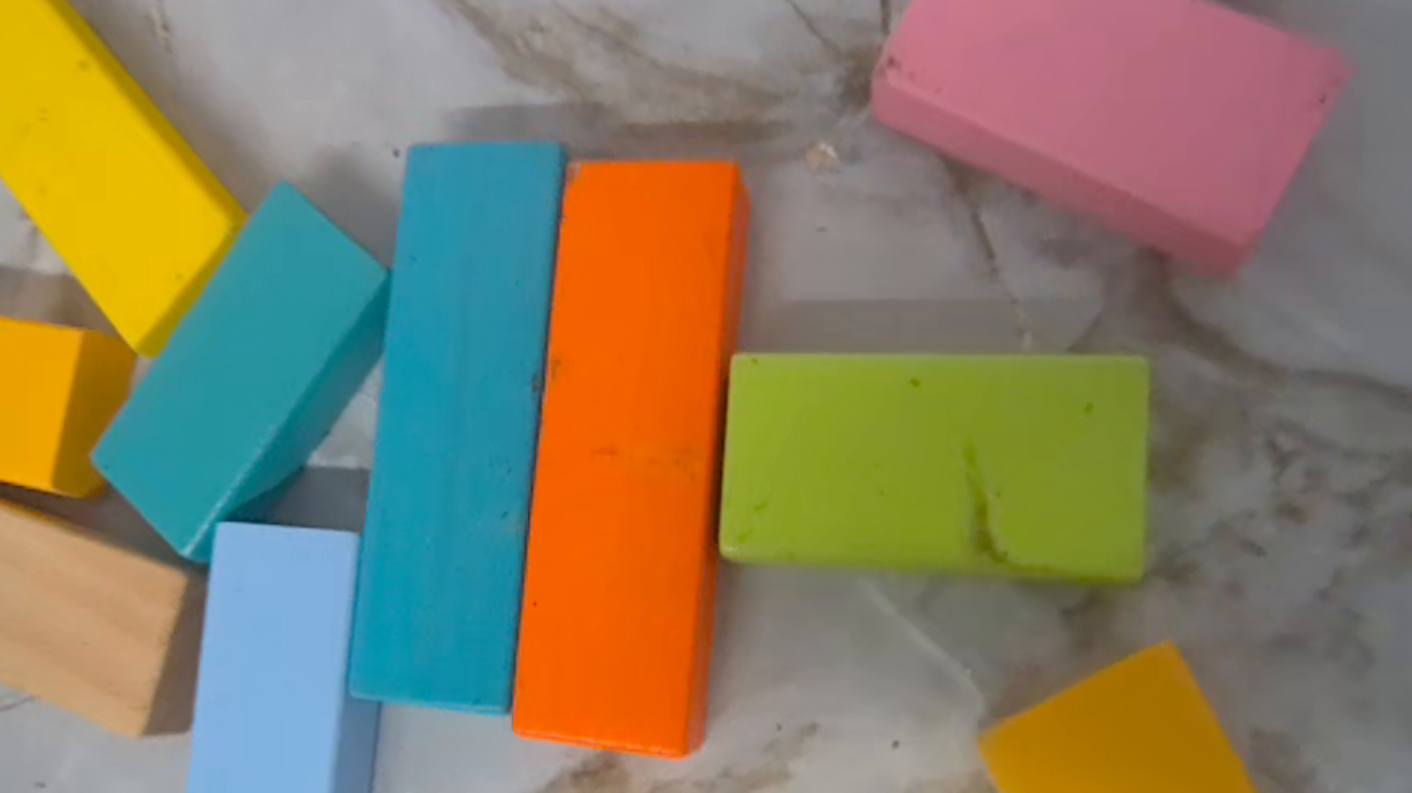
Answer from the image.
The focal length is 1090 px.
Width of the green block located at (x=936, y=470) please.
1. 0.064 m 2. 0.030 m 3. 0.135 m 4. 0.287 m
2
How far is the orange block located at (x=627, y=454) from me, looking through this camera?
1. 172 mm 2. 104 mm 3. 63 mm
1
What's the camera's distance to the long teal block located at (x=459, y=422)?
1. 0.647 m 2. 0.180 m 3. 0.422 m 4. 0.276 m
2
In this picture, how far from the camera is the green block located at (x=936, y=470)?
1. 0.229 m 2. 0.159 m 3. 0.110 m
2
